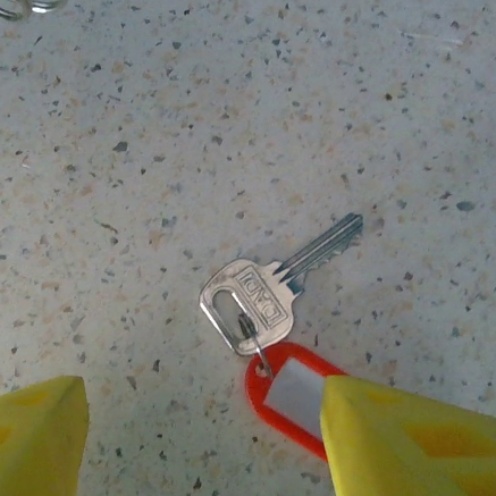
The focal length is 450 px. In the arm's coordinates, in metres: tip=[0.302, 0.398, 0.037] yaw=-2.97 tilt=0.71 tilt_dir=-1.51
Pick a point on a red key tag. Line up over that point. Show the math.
Red key tag: pixel (287, 401)
Going straight down, the gripper lands at: (194, 387)
Gap right in the picture ≈ 0.025 m
Gap up in the picture ≈ -0.003 m
Picture right, in the arm's axes = (cos(yaw), sin(yaw)) = (cos(-2.97), sin(-2.97)) = (-0.985, -0.171)
Picture up, in the arm's axes = (-sin(yaw), cos(yaw)) = (0.171, -0.985)
Move = gap right * picture right + gap up * picture up = 0.025 * (-0.985, -0.171) + (-0.003) * (0.171, -0.985) = (-0.025, -0.001) m
New position = tip + move = (0.302, 0.398) + (-0.025, -0.001) = (0.277, 0.397) m
Length of the move = sqrt((-0.025)^2 + (-0.001)^2) = 0.025 m
Lined up already (within 0.02 m)? 0.025 >= 0.02, so no
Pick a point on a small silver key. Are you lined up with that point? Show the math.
Small silver key: pixel (265, 291)
Going straight down, the gripper lands at: (194, 387)
Gap right in the picture ≈ 0.020 m
Gap up in the picture ≈ 0.026 m
Picture right, in the arm's axes = (cos(yaw), sin(yaw)) = (cos(-2.97), sin(-2.97)) = (-0.985, -0.171)
Picture up, in the arm's axes = (-sin(yaw), cos(yaw)) = (0.171, -0.985)
Move = gap right * picture right + gap up * picture up = 0.020 * (-0.985, -0.171) + 0.026 * (0.171, -0.985) = (-0.015, -0.029) m
New position = tip + move = (0.302, 0.398) + (-0.015, -0.029) = (0.287, 0.369) m
Length of the move = sqrt((-0.015)^2 + (-0.029)^2) = 0.033 m
Lined up (within 0.02 m)? 0.033 >= 0.02, so no
